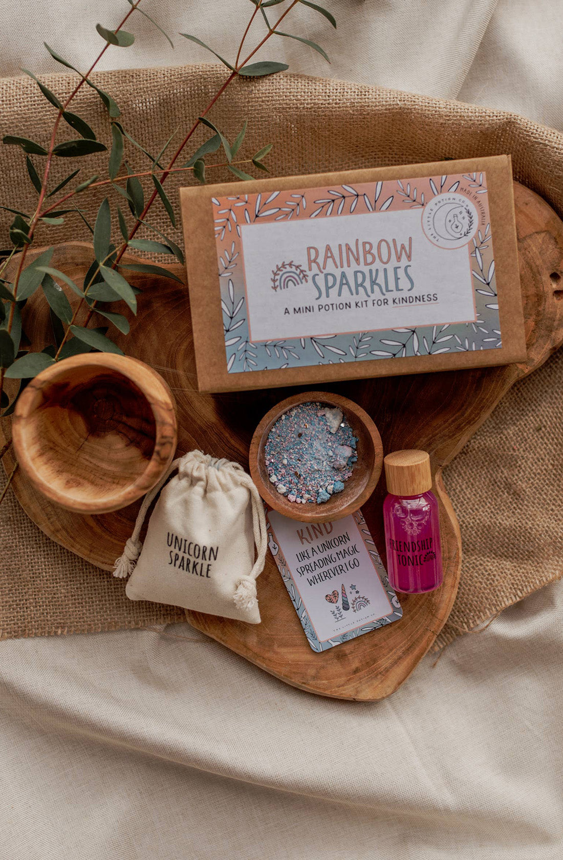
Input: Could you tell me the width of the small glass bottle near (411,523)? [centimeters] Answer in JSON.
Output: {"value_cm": 2.7}
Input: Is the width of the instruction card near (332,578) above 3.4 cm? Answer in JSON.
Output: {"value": true}
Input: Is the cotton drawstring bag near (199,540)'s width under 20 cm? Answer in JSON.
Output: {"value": true}
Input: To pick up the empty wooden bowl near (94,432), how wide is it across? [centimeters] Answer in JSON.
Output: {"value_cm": 8.1}
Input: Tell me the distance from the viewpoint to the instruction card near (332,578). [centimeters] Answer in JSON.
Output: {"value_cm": 44.3}
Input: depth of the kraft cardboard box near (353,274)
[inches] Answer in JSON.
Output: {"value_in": 15.7}
